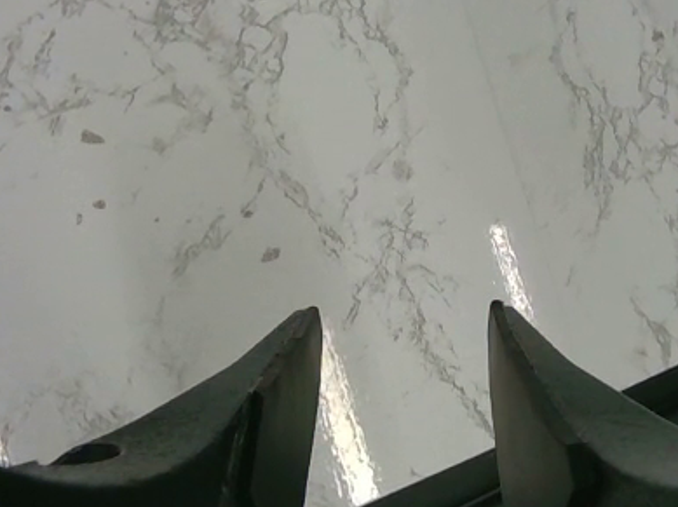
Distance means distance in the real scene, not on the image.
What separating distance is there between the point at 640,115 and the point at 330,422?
305mm

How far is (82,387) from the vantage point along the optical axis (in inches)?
12.86

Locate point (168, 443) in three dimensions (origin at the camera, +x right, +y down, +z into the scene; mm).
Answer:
(-19, 22, 81)

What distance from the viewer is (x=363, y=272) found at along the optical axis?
1.243ft

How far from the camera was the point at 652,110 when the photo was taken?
18.47 inches

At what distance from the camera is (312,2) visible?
39.7cm

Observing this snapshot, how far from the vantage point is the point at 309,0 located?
39.6 cm

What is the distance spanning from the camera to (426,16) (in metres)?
0.420

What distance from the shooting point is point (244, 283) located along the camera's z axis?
14.08 inches

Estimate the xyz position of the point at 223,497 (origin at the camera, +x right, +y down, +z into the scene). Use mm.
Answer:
(-12, 27, 77)

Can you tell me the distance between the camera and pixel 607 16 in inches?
18.50

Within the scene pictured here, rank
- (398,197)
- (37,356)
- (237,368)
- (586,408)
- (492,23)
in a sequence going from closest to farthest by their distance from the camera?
(586,408) < (237,368) < (37,356) < (398,197) < (492,23)

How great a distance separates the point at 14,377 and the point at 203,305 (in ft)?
0.286

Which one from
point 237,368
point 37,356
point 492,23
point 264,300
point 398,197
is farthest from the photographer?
point 492,23

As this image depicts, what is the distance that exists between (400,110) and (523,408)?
32.0 centimetres

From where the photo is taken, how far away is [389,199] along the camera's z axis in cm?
39.1

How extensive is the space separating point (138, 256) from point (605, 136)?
1.018 feet

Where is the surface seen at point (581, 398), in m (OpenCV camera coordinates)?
(0.034, 0.020, 0.093)

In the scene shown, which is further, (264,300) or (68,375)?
(264,300)

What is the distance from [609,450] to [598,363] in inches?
14.69

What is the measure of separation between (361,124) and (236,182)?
0.268ft

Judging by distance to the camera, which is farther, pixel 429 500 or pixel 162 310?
pixel 429 500

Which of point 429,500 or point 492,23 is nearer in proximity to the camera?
point 429,500
